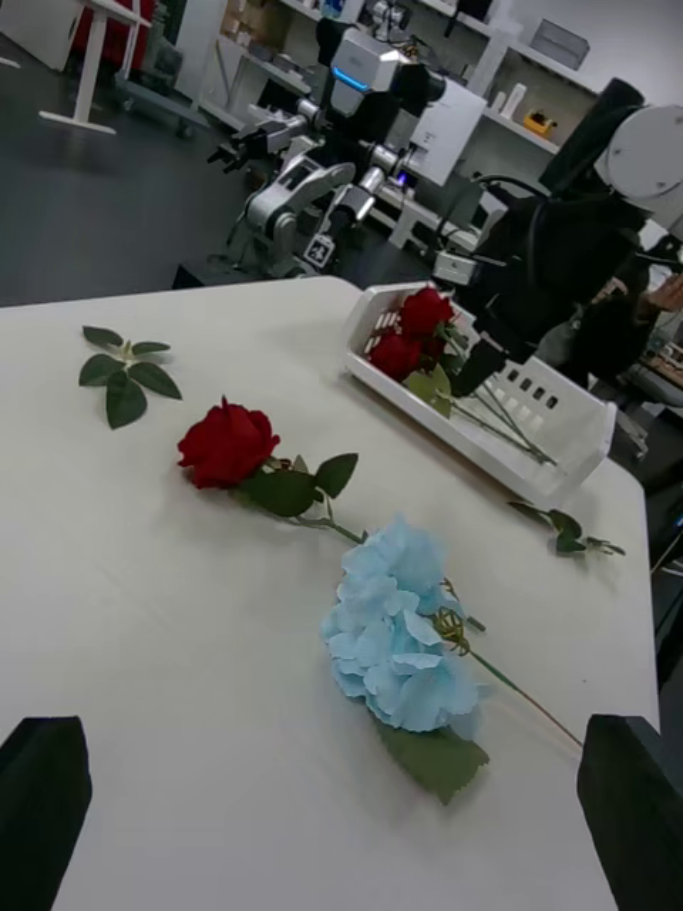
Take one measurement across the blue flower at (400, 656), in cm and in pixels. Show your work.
Actual span: about 14.0 cm
Edge pixels: (369, 536), (420, 733)
Span in the image = sqrt((420 - 369)^2 + (733 - 536)^2) = 203 px
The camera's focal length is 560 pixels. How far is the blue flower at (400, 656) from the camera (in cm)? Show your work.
Depth = focal length * actual span / span in the image = 560 * 14.0 / 203 = 38.6 cm
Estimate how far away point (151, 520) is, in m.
0.42
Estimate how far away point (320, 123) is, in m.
2.16
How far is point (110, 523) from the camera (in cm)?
39.8
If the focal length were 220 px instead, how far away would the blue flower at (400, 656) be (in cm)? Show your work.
Depth = focal length * actual span / span in the image = 220 * 14.0 / 203 = 15.2 cm
